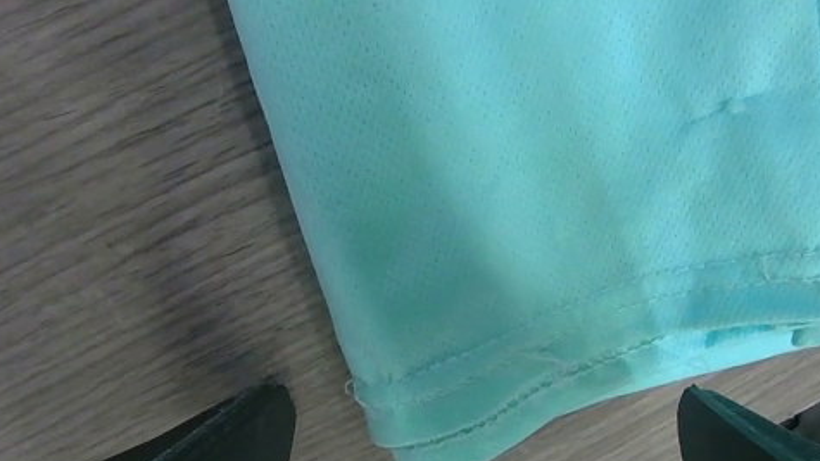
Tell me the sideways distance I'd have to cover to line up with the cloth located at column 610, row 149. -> Right: 0.028 meters
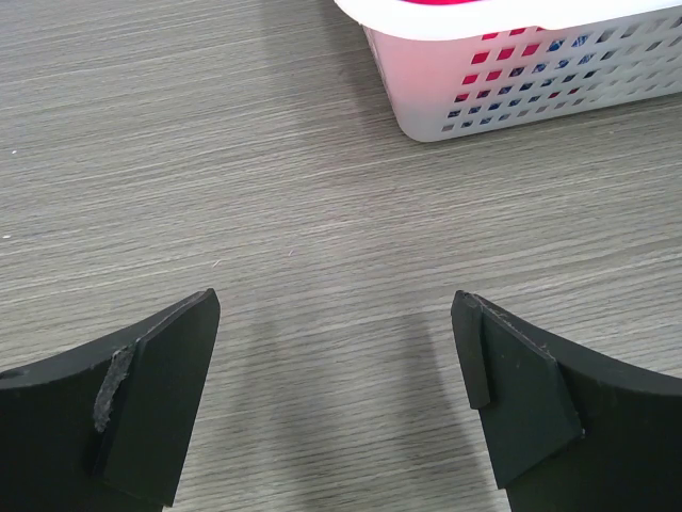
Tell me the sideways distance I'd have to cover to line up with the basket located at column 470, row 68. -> Right: 0.056 meters
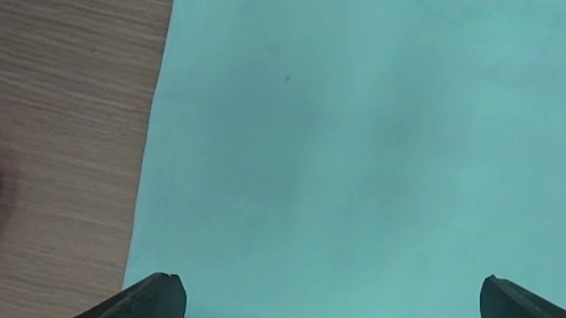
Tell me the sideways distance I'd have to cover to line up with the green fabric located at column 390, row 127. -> Right: 0.031 meters
